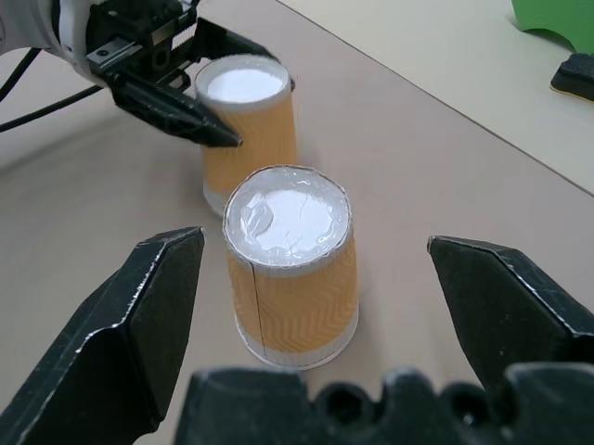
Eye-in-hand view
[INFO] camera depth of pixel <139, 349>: 6.2 cm.
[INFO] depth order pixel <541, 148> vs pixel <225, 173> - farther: Pixel <541, 148>.
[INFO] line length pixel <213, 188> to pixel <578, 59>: 33.8 cm.
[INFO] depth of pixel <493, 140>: 28.9 cm.
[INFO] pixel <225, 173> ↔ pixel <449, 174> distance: 16.2 cm.
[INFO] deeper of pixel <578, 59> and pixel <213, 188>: Pixel <578, 59>.
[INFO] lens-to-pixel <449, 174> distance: 26.6 cm.
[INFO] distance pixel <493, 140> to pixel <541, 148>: 3.5 cm.
